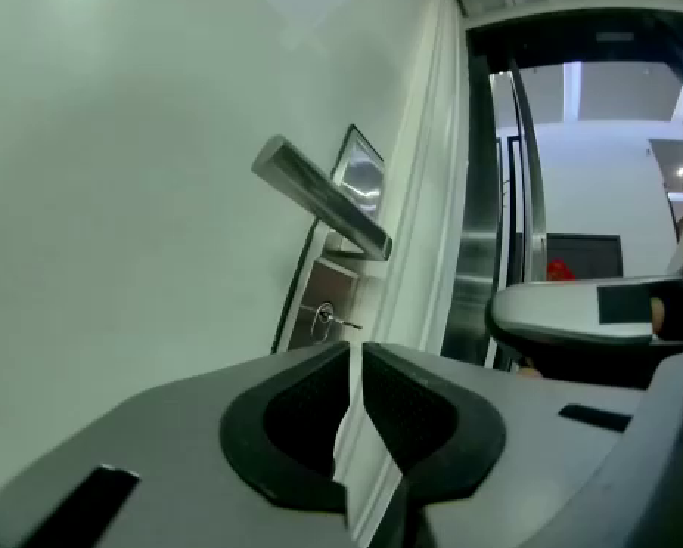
(1) Work out how far the small key at pixel 329,318 is from the surface at 351,281.
Solution: approximately 4.4 cm
(2) Check whether the camera can see a lever handle. True or false?
Solution: true
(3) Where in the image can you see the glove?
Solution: I can't see the glove here.
